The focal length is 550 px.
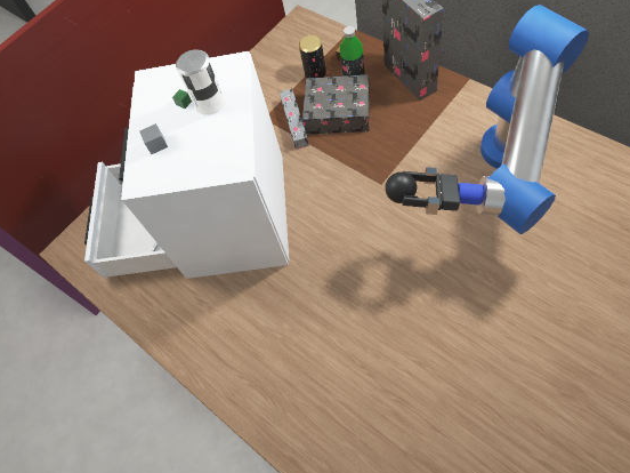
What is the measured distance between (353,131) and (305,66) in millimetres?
256

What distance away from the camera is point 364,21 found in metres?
2.166

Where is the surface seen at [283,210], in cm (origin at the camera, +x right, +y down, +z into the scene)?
(-8.0, -6.6, 140.6)

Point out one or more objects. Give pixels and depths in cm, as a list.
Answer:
- box (293, 119): 154.5 cm
- can (201, 81): 105.6 cm
- bottle (352, 54): 150.0 cm

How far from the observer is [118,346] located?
2.279 metres

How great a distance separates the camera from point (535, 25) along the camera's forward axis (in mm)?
1127

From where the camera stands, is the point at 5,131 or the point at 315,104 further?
the point at 315,104

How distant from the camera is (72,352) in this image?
2.294 metres

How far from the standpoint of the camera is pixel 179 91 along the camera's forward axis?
1147mm

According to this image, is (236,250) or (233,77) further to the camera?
(236,250)

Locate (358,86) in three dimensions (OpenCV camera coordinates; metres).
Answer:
(0.122, -0.418, 1.535)

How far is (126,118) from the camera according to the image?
63.04 inches

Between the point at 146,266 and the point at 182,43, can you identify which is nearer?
the point at 146,266

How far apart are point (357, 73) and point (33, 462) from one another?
6.141ft

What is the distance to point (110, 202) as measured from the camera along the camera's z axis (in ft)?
4.794

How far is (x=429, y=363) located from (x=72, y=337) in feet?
5.601

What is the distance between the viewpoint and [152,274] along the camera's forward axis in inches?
55.70

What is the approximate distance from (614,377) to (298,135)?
944 mm
